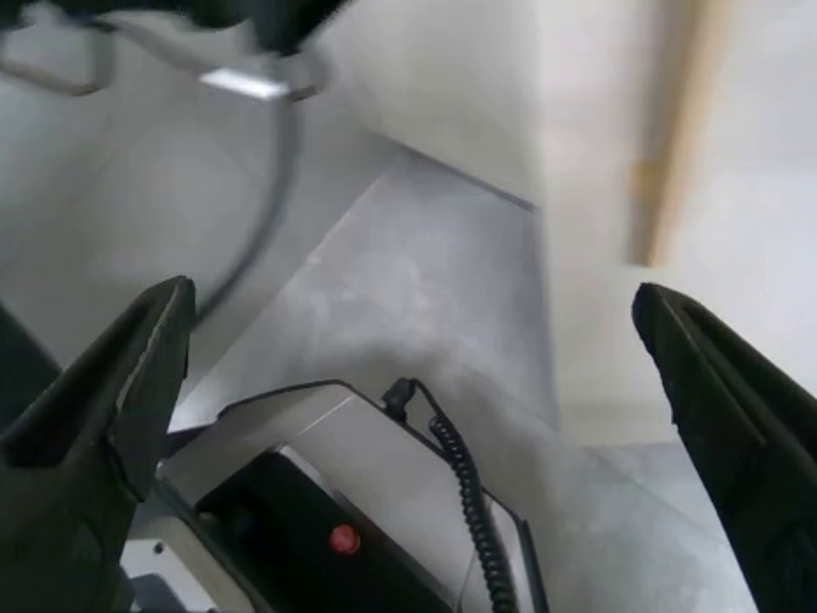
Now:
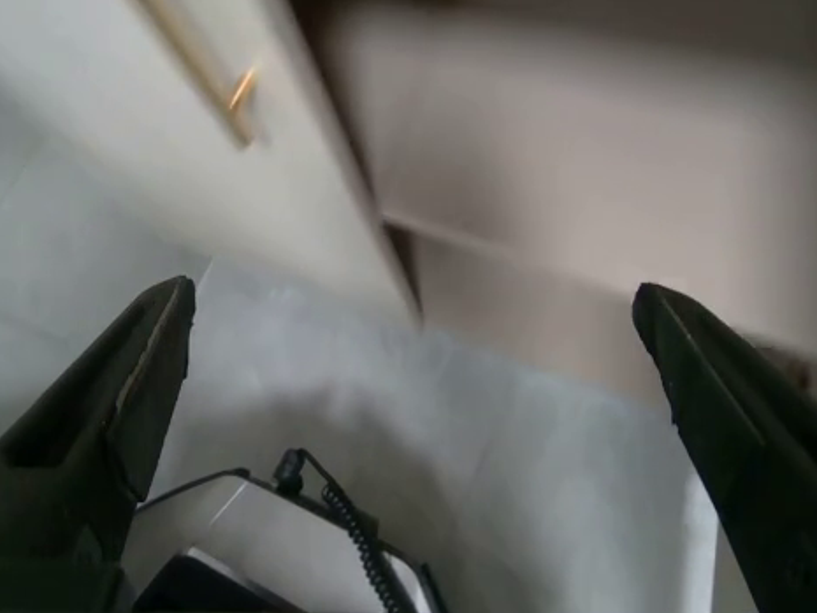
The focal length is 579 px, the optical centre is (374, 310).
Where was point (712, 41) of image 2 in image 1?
out of view
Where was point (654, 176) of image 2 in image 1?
out of view
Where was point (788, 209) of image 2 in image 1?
out of view
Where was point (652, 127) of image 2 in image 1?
out of view
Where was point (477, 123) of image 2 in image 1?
out of view
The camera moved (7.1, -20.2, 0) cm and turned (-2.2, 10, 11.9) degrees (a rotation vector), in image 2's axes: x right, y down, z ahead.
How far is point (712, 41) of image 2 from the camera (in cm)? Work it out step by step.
Match in image 1: out of view, so can't triangulate
Depth by eye ≈ 49.4 cm
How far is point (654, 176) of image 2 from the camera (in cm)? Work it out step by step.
Match in image 1: out of view, so can't triangulate
Depth by eye ≈ 46.4 cm
